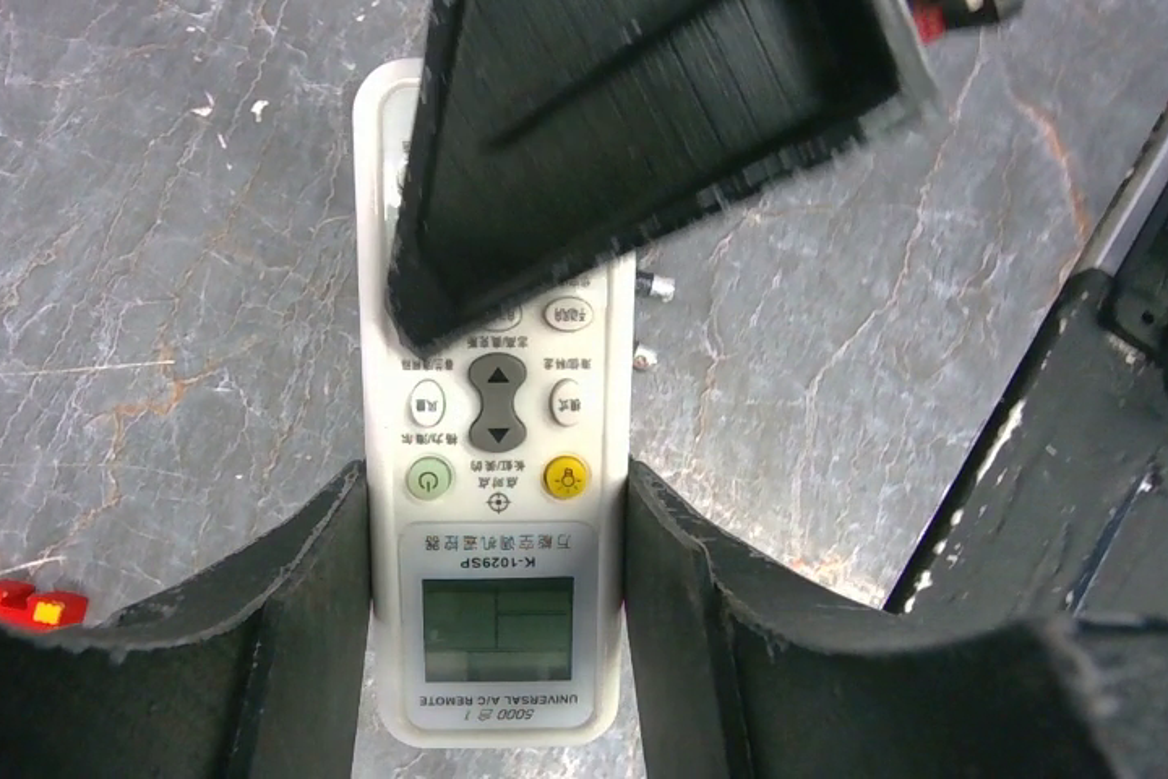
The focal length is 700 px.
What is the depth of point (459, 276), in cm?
10.9
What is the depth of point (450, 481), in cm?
12.8
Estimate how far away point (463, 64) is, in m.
0.094
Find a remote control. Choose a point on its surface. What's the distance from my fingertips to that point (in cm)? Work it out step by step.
Where the fingertips would meet: pixel (501, 482), depth ~ 14.9 cm
Remote control: pixel (498, 417), depth ~ 12.6 cm
Forward = object depth - fingertip depth = 12.6 - 14.9 = -2.3 cm
Right of the fingertips ~ 0.0 cm
Down from the fingertips ~ -1.5 cm
Straight-line distance = sqrt(forward**2 + right**2 + down**2) = sqrt((-2.3)**2 + 0.0**2 + (-1.5)**2) = 2.7 cm
